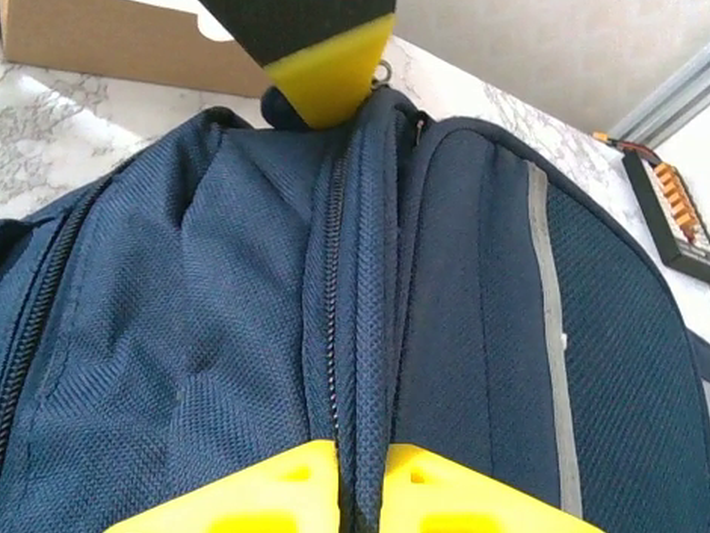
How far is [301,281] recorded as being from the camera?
0.414 ft

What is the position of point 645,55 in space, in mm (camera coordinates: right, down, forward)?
(314, -228, 630)

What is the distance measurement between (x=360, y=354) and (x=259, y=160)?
0.240 feet

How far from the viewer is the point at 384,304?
0.347ft

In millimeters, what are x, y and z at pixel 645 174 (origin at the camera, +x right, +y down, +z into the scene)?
(294, -93, 595)

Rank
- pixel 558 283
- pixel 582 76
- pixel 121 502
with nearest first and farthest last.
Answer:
pixel 121 502 < pixel 558 283 < pixel 582 76

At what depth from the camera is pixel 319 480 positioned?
0.078 m

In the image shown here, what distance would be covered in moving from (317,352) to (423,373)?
0.025 metres

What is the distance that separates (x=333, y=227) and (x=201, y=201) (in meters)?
0.036

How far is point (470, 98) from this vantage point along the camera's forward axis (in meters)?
0.538

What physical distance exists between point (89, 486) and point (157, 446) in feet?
0.046

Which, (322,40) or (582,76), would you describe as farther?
(582,76)

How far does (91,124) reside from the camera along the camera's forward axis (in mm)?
318

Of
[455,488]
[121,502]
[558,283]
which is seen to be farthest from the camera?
[558,283]

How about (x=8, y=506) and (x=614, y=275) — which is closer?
(x=8, y=506)

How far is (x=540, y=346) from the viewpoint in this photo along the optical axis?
16.0cm

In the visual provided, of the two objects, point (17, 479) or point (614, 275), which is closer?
point (17, 479)

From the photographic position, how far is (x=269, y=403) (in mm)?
110

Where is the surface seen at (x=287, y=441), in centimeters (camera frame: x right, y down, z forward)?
(-1.2, 3.1, 10.6)

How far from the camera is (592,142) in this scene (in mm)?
616

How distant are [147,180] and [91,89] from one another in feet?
0.727

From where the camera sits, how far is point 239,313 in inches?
4.74

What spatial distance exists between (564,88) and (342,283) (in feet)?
2.093
